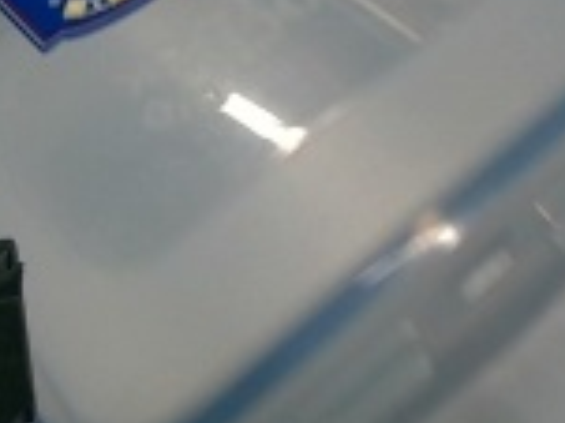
[request] Roughly how much farther back than the spot at (13, 211) is the spot at (488, 361)?
[reply] Roughly 3.5 cm.
[request] How far is the spot at (447, 409) from where the picture was taken?
[reply] Roughly 16.2 cm.
[request] Looking at this photo, what's the depth of the spot at (480, 327)?
[reply] Roughly 17.0 cm.
[request] does the camera sit more than 40 cm from the spot at (551, 346)
Yes or no?
[reply] No.
